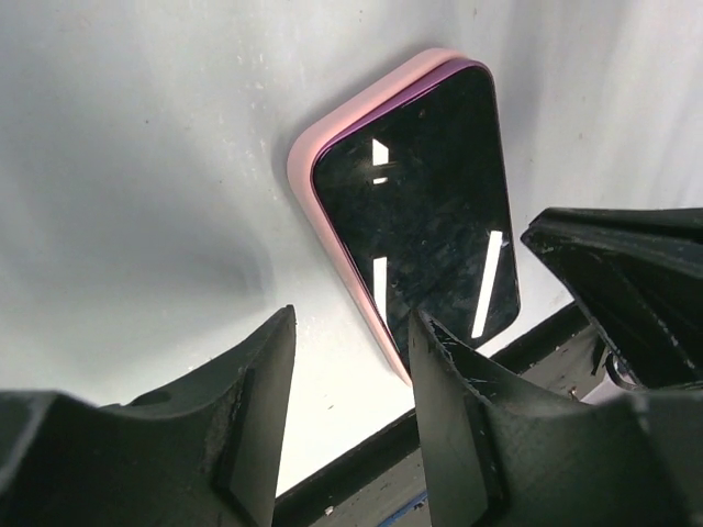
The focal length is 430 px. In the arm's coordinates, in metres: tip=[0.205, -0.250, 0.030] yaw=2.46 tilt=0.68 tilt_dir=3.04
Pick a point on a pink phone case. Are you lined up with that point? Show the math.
Pink phone case: pixel (302, 165)
Going straight down, the gripper lands at: (316, 288)
Error right in the picture ≈ -0.007 m
Error up in the picture ≈ 0.052 m
Picture right, in the arm's axes = (cos(yaw), sin(yaw)) = (cos(2.46), sin(2.46)) = (-0.777, 0.630)
Picture up, in the arm's axes = (-sin(yaw), cos(yaw)) = (-0.630, -0.777)
Move = error right × picture right + error up × picture up = -0.007 × (-0.777, 0.630) + 0.052 × (-0.630, -0.777) = (-0.027, -0.045) m
Goal = tip + move = (0.205, -0.250) + (-0.027, -0.045) = (0.178, -0.295) m
Distance to move = √((-0.027)² + (-0.045)²) = 0.052 m
Lined up (within 0.02 m)? 0.052 ≥ 0.02, so no
